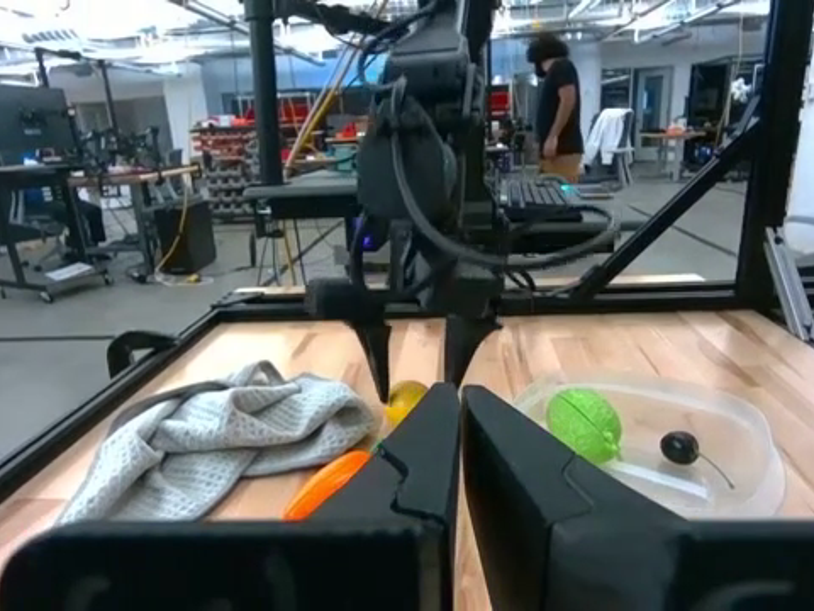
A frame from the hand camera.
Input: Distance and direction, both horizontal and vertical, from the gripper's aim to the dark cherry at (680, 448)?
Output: right 18.5 centimeters, down 17.2 centimeters
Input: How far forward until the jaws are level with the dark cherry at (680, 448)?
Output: 24.0 centimeters
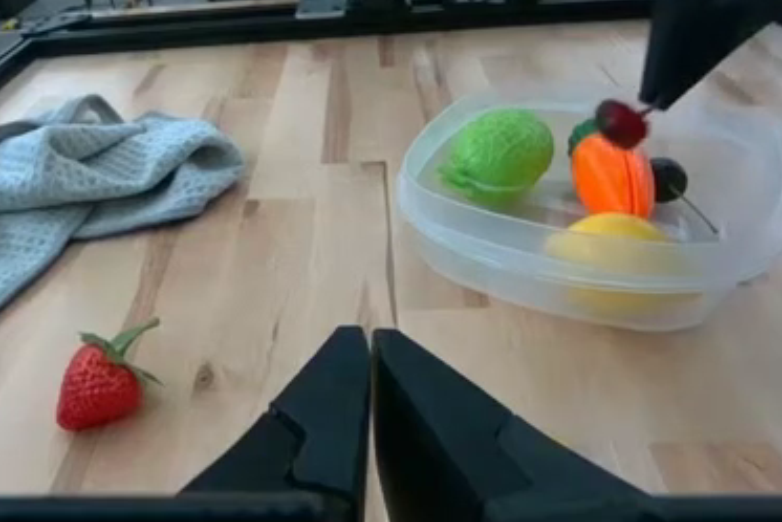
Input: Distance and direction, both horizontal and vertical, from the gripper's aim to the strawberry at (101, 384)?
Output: left 9.3 centimeters, down 9.3 centimeters
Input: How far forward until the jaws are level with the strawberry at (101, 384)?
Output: 13.9 centimeters
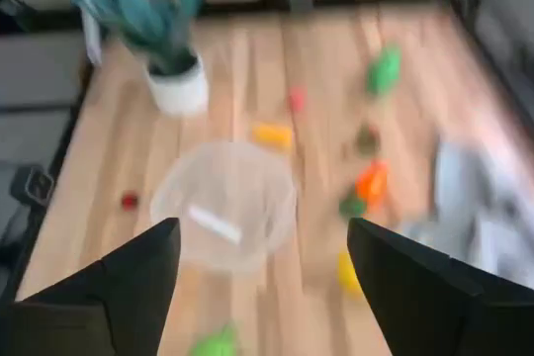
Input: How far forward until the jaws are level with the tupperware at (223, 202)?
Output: 32.0 centimeters
